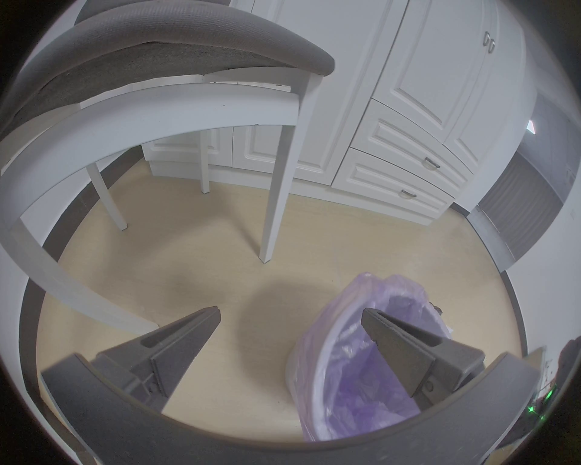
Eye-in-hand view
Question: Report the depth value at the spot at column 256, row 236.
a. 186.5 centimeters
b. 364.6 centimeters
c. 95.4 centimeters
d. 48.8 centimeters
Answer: d.

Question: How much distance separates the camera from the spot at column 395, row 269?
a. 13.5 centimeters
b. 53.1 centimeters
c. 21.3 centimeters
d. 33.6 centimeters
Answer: b.

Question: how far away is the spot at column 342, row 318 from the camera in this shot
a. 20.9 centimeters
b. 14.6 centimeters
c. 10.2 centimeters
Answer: b.

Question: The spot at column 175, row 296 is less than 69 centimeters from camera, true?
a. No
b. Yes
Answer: b.

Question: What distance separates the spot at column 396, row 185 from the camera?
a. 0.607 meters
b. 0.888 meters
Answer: a.

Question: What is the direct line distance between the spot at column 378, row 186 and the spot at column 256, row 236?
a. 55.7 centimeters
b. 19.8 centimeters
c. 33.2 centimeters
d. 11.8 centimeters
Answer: a.

